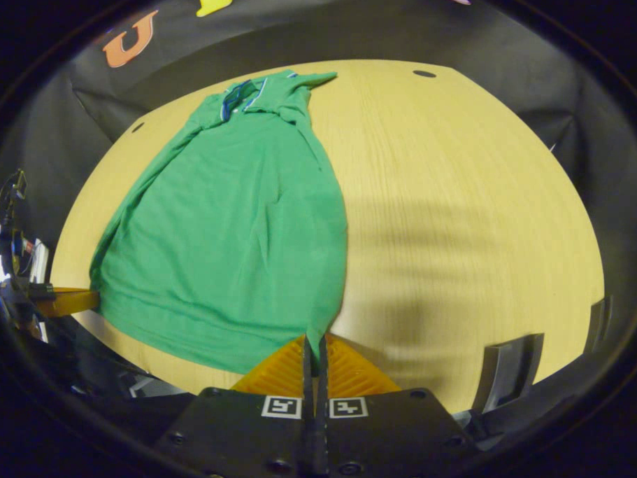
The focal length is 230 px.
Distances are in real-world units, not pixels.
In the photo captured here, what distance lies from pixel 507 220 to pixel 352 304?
0.575ft

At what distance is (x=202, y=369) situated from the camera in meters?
0.14

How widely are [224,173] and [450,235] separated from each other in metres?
0.24

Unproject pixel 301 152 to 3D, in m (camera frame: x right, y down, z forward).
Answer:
(-0.018, -0.107, 0.228)

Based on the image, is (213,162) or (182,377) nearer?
(182,377)

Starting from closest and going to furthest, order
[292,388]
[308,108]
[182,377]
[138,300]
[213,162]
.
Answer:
[292,388]
[182,377]
[138,300]
[213,162]
[308,108]

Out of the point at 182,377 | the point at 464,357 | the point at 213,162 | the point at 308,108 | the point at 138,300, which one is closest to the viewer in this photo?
the point at 464,357

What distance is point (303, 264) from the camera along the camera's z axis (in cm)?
17.0

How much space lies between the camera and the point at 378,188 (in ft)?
0.64

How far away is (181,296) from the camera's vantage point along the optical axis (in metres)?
0.17

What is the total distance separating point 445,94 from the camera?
0.27 meters

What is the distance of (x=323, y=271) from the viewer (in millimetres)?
165

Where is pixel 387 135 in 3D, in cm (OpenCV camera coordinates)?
(8.1, -13.7, 22.7)

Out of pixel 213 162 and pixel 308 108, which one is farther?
pixel 308 108

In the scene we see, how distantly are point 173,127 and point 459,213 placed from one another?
53.8 centimetres

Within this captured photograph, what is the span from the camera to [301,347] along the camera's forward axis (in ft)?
0.40

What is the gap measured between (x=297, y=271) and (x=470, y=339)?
5.91 inches

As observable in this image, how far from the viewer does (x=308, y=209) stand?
0.19 meters

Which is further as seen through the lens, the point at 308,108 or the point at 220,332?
the point at 308,108

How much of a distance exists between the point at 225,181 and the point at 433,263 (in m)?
0.23

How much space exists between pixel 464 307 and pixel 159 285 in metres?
0.27

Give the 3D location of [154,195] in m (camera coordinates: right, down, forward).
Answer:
(-0.222, -0.067, 0.239)

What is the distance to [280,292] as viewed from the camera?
162 millimetres
